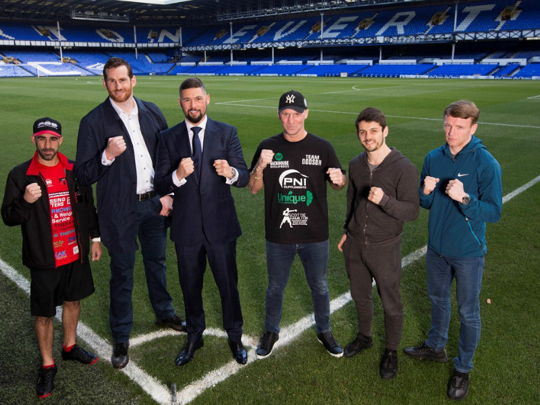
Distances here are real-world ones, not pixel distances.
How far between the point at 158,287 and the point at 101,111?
1687mm

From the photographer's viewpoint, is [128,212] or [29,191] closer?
[29,191]

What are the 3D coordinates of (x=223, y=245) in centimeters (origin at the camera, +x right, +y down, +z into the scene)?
(-38, 35, 380)

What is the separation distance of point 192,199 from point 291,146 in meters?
0.89

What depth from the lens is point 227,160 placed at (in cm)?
373

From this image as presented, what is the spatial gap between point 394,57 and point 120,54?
45.6 m

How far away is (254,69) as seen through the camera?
65.0m

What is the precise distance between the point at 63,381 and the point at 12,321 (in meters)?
1.24

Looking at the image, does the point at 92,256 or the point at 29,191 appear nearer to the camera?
the point at 29,191

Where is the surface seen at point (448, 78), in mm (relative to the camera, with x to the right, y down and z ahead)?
(17307, -12017, 44863)

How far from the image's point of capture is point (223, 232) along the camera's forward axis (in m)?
3.78

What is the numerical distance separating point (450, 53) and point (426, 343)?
60265 millimetres

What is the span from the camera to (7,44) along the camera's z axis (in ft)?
217

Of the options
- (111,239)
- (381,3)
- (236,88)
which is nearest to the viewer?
(111,239)

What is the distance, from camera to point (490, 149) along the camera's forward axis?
12.1m

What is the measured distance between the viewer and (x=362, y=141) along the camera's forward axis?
349cm

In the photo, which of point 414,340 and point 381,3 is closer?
point 414,340

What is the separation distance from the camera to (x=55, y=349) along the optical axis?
412cm

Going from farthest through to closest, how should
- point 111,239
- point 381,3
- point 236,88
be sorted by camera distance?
1. point 381,3
2. point 236,88
3. point 111,239

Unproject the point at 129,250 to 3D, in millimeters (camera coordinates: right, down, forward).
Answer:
(-1187, 401, 3910)

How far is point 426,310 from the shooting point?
4.68m

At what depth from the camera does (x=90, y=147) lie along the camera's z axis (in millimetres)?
3717

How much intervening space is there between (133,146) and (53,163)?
0.64m
